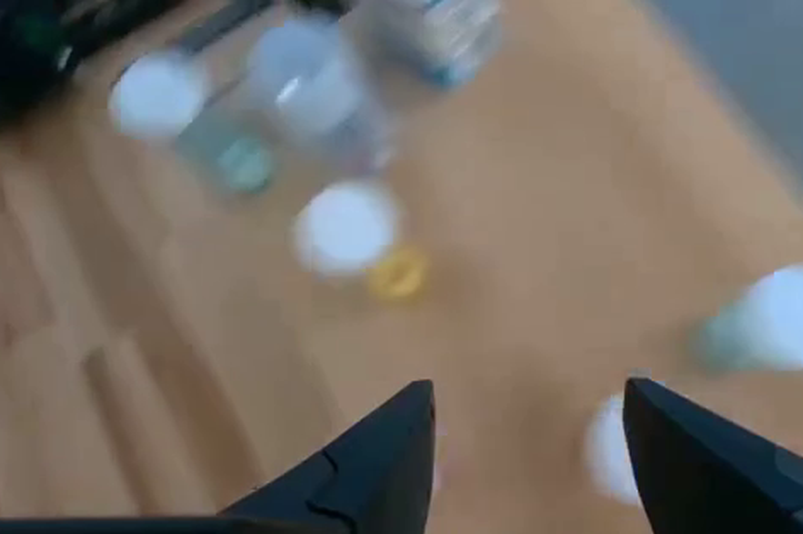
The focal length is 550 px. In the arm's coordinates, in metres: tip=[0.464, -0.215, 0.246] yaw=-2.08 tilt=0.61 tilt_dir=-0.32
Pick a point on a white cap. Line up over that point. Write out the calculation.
White cap: pixel (162, 87)
Spot straight below the gripper: (547, 422)
Offset right in the picture: about -0.122 m
Offset up in the picture: about 0.104 m
Picture right, in the arm's axes = (cos(yaw), sin(yaw)) = (cos(-2.08), sin(-2.08)) = (-0.487, -0.873)
Picture up, in the arm's axes = (-sin(yaw), cos(yaw)) = (0.873, -0.487)
Move = offset right * picture right + offset up * picture up = -0.122 * (-0.487, -0.873) + 0.104 * (0.873, -0.487) = (0.150, 0.056) m
New position = tip + move = (0.464, -0.215) + (0.150, 0.056) = (0.614, -0.159) m
Distance to move = sqrt(0.150^2 + 0.056^2) = 0.160 m
Already lined up (within 0.02 m)? 0.160 >= 0.02, so no
